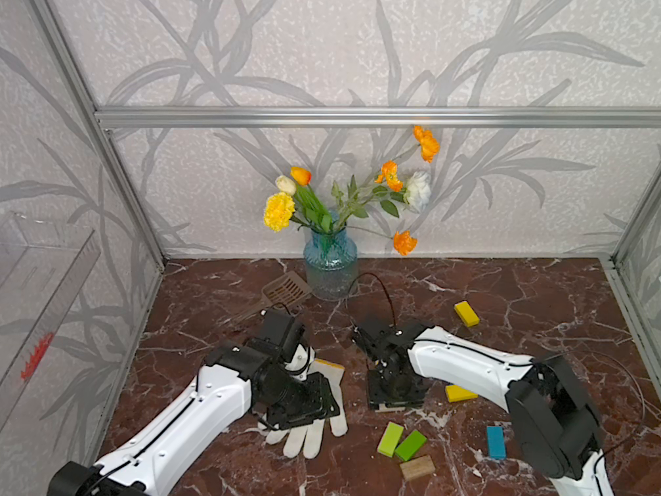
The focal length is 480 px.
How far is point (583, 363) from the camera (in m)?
1.03
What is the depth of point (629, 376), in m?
1.03
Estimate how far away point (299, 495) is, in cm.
86.1
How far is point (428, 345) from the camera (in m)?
0.68
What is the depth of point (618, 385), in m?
1.00
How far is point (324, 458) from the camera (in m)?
0.90
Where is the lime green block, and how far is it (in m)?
(392, 433), 0.925 m
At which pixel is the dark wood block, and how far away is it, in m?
(421, 466), 0.882 m
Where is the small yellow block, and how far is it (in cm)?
(463, 307), 112.7 cm
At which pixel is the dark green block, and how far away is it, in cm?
(409, 447), 90.7 cm
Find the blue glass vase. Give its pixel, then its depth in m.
(338, 285), 1.168 m
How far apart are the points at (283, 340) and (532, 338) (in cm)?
62.8
